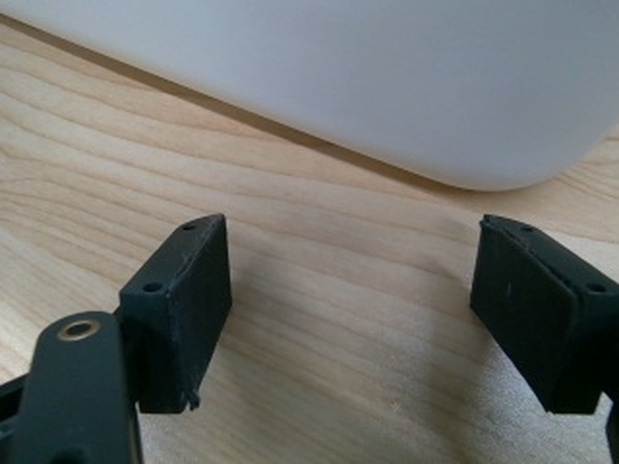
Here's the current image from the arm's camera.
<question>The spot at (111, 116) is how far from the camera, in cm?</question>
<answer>13.6</answer>
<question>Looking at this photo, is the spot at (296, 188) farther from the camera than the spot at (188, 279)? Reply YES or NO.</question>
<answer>YES</answer>
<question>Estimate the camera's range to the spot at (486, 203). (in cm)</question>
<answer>11.8</answer>
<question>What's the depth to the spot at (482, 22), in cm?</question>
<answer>7.0</answer>
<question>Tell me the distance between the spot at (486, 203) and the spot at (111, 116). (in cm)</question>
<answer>11.9</answer>
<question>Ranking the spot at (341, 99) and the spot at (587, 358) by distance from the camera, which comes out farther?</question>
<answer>spot at (341, 99)</answer>
